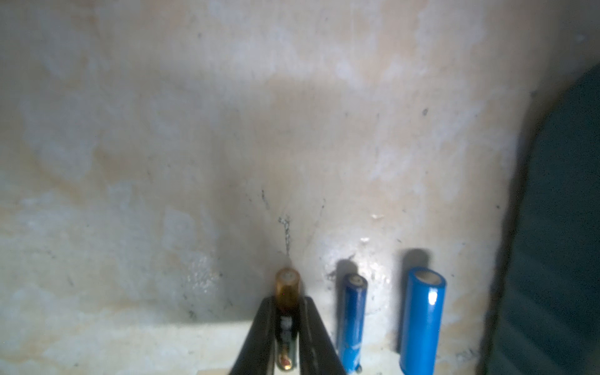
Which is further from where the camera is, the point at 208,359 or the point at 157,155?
the point at 208,359

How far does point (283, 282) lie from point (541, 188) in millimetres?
104

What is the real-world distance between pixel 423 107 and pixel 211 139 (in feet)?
0.27

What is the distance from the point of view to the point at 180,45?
7.2cm

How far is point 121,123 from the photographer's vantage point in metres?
0.08

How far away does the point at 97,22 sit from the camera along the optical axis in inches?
2.72

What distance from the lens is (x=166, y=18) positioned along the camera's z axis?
0.229 ft

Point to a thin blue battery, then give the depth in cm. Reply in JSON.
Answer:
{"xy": [352, 308], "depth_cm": 8.8}

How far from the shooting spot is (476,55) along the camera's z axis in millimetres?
78

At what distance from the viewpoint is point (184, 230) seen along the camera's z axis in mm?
86

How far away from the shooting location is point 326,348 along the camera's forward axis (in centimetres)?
6.5

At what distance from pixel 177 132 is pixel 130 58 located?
0.087 ft

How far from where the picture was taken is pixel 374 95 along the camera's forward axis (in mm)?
79

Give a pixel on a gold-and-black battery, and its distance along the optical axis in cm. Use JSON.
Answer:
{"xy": [287, 287], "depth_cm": 8.4}

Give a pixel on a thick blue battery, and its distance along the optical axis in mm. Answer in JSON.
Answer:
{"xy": [422, 318], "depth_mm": 88}

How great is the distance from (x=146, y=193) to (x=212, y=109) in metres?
0.04

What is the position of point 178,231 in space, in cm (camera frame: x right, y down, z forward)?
(-4.7, 1.7, 8.5)

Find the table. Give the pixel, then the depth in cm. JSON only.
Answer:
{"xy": [162, 146], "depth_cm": 7.8}

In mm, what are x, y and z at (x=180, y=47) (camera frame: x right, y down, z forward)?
(-39, -45, 72)

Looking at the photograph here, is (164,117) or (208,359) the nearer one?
(164,117)

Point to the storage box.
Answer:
(558, 227)
